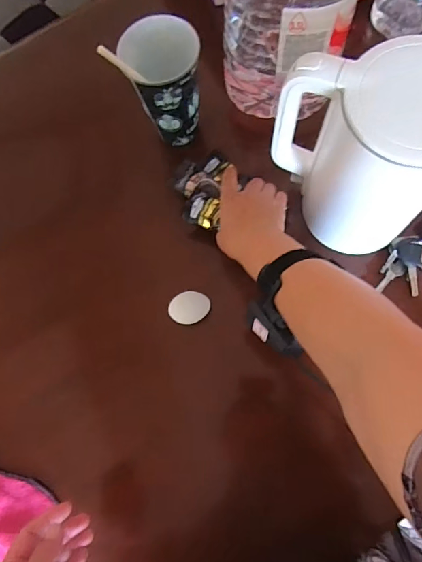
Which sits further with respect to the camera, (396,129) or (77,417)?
(77,417)

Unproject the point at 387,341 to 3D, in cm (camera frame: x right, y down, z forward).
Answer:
(12.0, 4.1, 27.4)

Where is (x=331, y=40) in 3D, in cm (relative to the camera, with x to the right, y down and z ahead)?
(13.8, -27.4, 46.0)

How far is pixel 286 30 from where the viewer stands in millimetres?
441

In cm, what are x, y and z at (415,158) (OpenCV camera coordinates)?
(17.2, -10.3, 33.9)

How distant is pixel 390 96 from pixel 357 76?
0.034m

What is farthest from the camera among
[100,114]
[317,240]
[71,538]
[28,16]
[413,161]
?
[28,16]

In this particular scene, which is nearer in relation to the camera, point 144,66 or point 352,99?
point 352,99

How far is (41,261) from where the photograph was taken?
0.620 metres

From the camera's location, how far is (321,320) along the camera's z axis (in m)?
0.321

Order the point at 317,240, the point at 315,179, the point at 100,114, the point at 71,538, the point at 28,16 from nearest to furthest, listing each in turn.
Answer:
the point at 71,538, the point at 315,179, the point at 317,240, the point at 100,114, the point at 28,16

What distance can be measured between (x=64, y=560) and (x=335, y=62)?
539mm

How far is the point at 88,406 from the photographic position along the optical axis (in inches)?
21.23

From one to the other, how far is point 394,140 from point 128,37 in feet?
1.096

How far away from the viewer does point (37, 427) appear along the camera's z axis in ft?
1.714

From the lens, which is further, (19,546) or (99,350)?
(99,350)

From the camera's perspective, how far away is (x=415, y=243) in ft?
1.692

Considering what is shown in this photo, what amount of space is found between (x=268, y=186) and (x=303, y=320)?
0.751ft

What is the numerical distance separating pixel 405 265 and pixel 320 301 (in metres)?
0.258

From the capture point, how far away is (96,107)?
63.0 centimetres

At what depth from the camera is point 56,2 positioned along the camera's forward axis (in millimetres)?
1060

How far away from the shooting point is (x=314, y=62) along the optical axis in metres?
0.363

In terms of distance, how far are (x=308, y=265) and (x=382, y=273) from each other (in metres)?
0.227
